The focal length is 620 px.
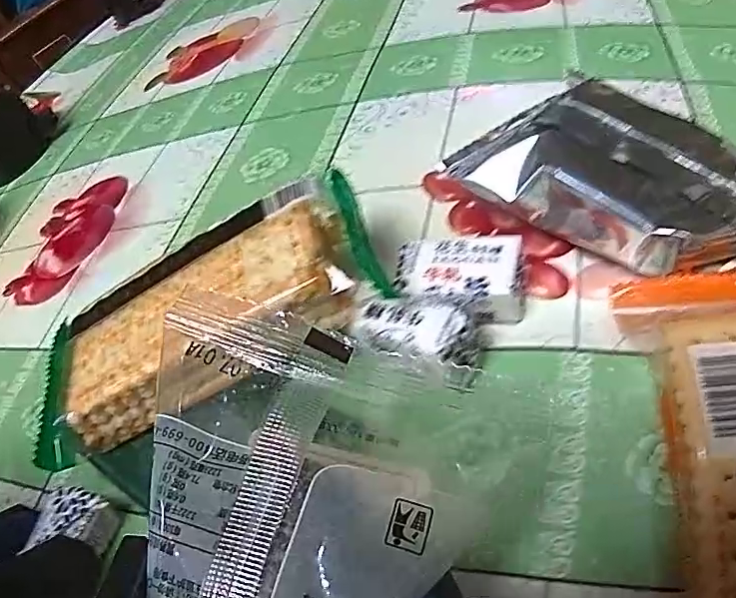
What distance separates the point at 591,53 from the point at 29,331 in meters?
0.27

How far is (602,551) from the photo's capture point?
0.12m

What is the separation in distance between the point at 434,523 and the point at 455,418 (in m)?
0.02

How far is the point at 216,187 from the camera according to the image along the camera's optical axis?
257 millimetres

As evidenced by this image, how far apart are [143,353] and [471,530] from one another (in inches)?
3.74

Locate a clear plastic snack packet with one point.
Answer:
[292,560]

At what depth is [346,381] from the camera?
0.370 ft

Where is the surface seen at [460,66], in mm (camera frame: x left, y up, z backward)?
(-45, 106, -265)

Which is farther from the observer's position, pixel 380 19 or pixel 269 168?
pixel 380 19

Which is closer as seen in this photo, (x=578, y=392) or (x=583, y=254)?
(x=578, y=392)

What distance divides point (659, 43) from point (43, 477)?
305mm

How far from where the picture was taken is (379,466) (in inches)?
4.02

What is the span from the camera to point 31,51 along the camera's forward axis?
50.02 inches

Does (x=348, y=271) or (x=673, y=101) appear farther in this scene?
(x=673, y=101)

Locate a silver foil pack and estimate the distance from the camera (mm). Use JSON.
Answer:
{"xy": [622, 180], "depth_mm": 149}

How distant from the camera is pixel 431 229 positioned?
0.641 ft

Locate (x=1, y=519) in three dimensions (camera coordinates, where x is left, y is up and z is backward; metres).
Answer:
(0.102, -0.060, -0.141)

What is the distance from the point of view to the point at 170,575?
0.09 m

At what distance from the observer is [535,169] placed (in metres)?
0.16
